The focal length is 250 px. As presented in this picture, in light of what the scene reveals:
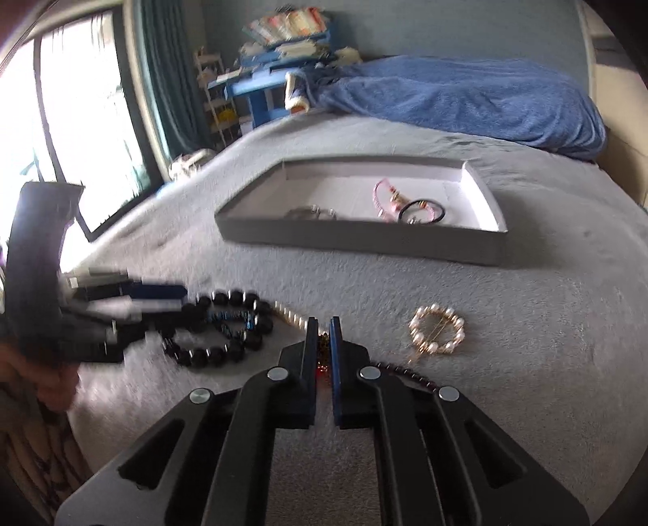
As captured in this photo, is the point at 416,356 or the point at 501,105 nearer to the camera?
the point at 416,356

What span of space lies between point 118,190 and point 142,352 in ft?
6.86

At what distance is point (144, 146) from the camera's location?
1486 mm

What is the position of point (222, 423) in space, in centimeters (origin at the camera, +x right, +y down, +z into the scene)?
(-3.0, 4.8, 6.1)

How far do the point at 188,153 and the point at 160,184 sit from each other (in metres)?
0.41

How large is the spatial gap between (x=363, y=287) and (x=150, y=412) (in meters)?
0.19

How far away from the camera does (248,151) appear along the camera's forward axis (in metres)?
0.57

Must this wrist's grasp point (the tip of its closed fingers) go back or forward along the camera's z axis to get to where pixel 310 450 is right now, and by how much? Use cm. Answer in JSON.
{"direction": "back", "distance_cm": 2.4}

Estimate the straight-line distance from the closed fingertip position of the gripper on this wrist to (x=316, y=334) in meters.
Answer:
0.03

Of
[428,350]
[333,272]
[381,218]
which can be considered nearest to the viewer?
[428,350]

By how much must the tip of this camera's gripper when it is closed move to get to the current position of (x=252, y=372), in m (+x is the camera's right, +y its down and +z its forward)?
(-0.046, 0.033, 0.019)

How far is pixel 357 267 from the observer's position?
21.3 centimetres

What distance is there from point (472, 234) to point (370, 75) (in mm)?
1220

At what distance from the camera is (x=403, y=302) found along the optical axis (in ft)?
0.58

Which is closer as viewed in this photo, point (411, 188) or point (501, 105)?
point (411, 188)

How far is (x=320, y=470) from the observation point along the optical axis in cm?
9.6

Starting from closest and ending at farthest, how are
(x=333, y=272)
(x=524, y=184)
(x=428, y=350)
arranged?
(x=428, y=350)
(x=333, y=272)
(x=524, y=184)

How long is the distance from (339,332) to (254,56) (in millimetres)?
2089

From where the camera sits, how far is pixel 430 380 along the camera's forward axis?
12.8cm

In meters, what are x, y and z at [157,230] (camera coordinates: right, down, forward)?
(-0.258, -0.055, 0.331)

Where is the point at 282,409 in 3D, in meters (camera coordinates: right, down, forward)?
(-0.011, 0.042, 0.064)

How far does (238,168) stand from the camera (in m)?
0.49

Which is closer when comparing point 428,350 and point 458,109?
point 428,350

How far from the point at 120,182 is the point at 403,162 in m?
2.14

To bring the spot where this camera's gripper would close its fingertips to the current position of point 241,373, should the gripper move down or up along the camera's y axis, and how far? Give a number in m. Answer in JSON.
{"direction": "down", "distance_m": 0.035}

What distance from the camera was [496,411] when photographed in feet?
0.33

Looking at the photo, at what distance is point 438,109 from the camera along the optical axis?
70.9 centimetres
